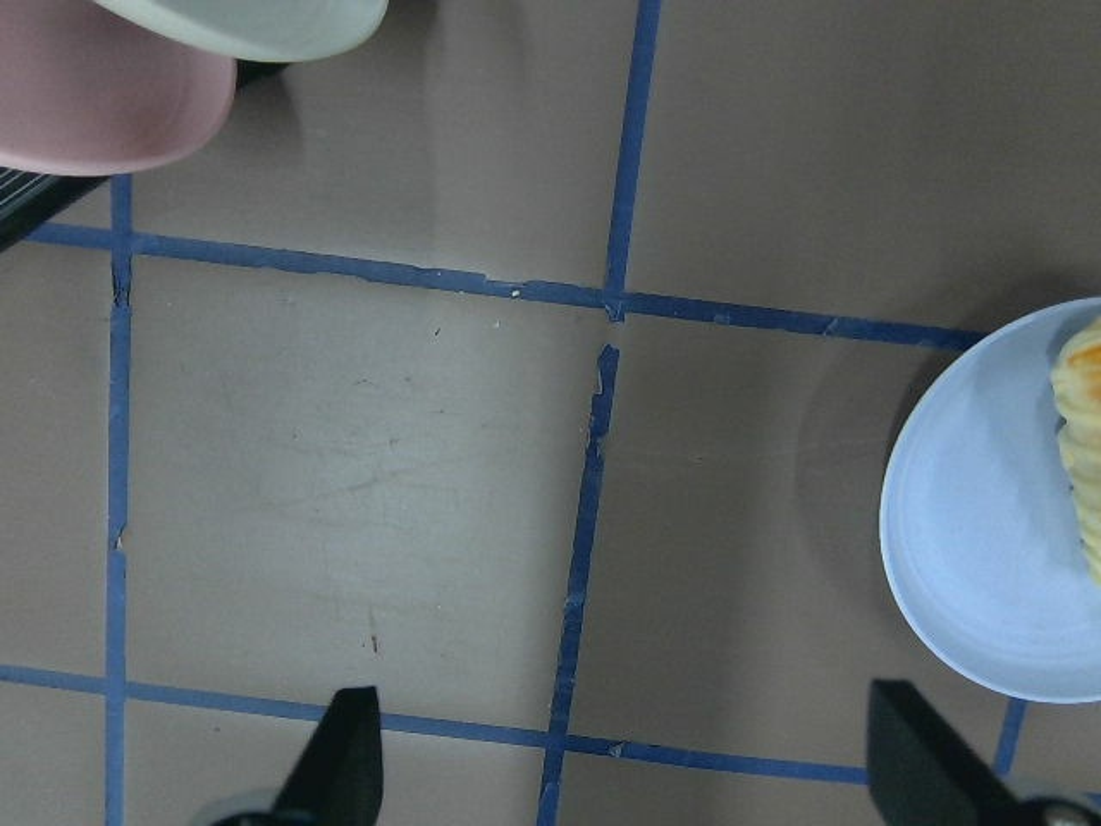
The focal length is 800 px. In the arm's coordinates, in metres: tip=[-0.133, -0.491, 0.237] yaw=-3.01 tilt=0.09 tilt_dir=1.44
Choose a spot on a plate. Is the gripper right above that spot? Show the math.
Plate: at (988, 577)
Where the gripper would land: (591, 437)
Offset right in the picture ≈ 0.203 m
Offset up in the picture ≈ -0.073 m
Picture right, in the arm's axes = (cos(yaw), sin(yaw)) = (cos(-3.01), sin(-3.01)) = (-0.991, -0.131)
Picture up, in the arm's axes = (-sin(yaw), cos(yaw)) = (0.131, -0.991)
Move = offset right × picture right + offset up × picture up = 0.203 × (-0.991, -0.131) + (-0.073) × (0.131, -0.991) = (-0.211, 0.046) m
New position = tip + move = (-0.133, -0.491) + (-0.211, 0.046) = (-0.344, -0.445) m
Distance to move = √((-0.211)² + 0.046²) = 0.216 m
Lined up (within 0.02 m)? 0.216 ≥ 0.02, so no
